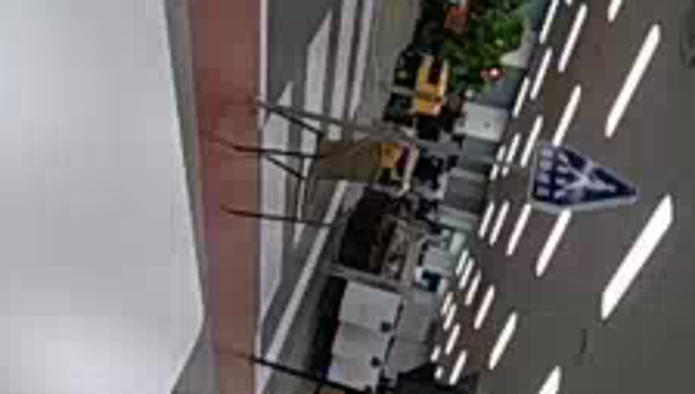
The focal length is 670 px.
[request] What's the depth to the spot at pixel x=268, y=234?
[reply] Roughly 475.4 cm from the viewpoint.
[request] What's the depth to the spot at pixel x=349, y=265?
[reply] Roughly 864.4 cm from the viewpoint.
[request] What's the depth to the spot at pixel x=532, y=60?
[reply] Roughly 908.0 cm from the viewpoint.
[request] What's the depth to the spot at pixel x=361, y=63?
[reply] Roughly 643.3 cm from the viewpoint.
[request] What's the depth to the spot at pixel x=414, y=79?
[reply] Roughly 837.6 cm from the viewpoint.
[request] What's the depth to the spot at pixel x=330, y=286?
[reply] Roughly 836.3 cm from the viewpoint.
